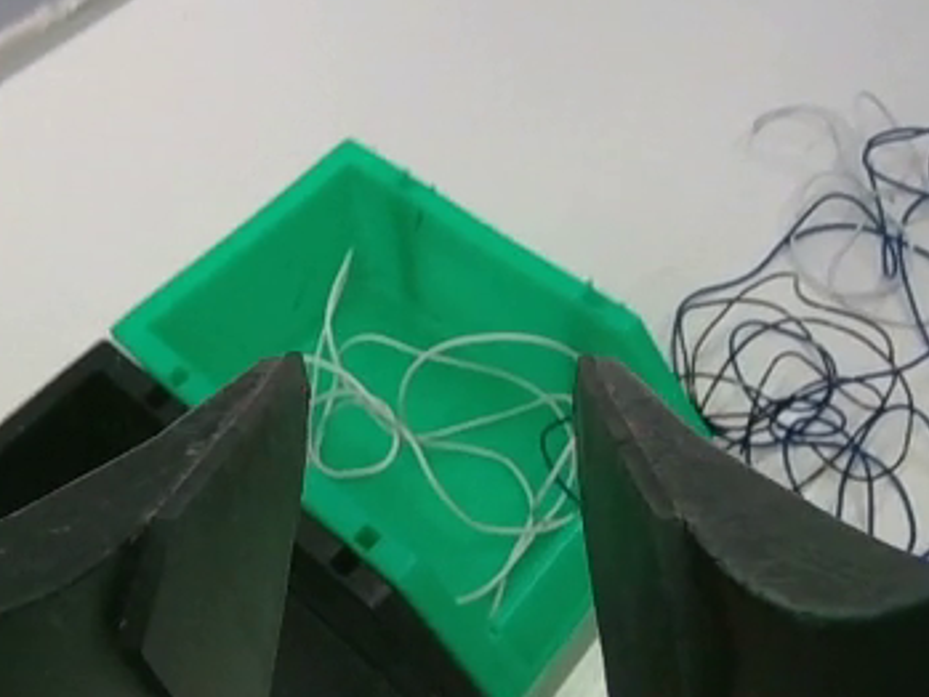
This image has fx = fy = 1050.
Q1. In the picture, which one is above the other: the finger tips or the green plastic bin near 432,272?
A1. The green plastic bin near 432,272.

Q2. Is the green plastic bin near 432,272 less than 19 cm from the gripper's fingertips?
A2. No.

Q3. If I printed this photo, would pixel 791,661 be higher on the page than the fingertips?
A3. No.

